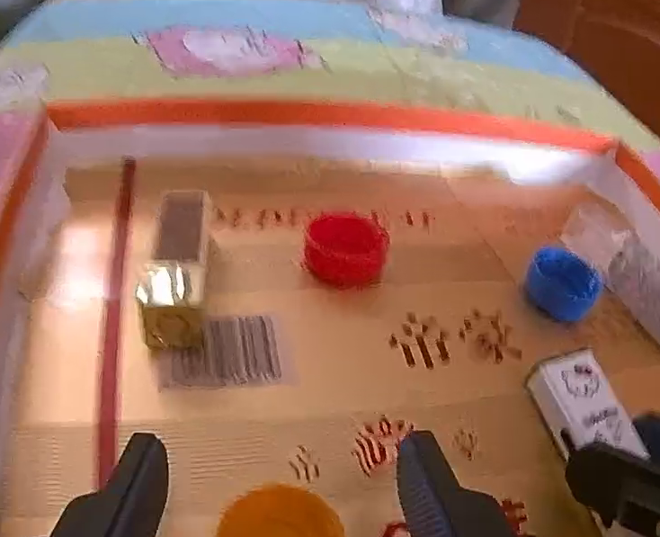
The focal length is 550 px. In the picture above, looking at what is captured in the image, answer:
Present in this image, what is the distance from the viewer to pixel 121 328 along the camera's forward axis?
0.164 meters

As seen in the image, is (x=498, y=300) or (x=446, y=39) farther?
(x=446, y=39)

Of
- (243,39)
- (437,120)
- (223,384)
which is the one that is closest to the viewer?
(223,384)

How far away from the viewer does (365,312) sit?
0.187 metres

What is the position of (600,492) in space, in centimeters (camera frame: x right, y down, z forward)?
(7.6, 6.0, 13.1)

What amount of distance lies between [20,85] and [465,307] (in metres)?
0.287

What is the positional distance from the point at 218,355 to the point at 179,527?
56 mm

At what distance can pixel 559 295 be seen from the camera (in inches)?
7.58

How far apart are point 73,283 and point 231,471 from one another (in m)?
0.088

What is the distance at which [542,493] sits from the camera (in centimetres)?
14.6

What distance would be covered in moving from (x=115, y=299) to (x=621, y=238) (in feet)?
0.681

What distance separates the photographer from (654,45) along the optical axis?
66.5cm

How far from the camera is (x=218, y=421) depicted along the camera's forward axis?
147mm

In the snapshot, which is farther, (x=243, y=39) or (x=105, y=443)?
(x=243, y=39)

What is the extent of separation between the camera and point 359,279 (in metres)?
0.193

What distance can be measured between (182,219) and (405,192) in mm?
109

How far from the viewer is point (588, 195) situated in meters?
0.282

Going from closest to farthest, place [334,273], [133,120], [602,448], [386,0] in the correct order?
[602,448]
[334,273]
[133,120]
[386,0]

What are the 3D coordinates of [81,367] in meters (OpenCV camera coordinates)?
(-0.074, 0.029, 0.151)

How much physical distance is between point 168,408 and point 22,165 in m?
0.107

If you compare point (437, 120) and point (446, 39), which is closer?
point (437, 120)

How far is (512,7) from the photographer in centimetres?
135.1

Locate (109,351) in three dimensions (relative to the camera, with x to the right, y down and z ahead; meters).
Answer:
(-0.067, 0.025, 0.157)
